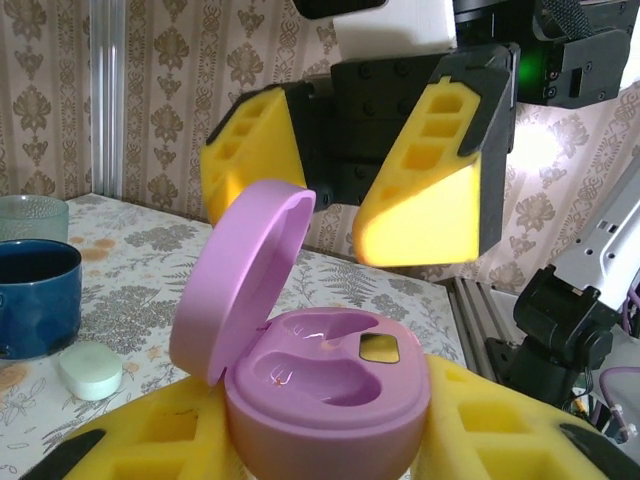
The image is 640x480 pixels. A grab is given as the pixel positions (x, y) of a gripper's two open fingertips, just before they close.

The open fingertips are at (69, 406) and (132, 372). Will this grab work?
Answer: Yes

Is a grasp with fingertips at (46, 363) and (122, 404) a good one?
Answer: No

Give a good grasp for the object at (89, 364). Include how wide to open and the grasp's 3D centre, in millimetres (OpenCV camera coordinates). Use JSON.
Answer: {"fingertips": [[43, 409], [128, 352]], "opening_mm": 84, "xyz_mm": [-208, 123, 345]}

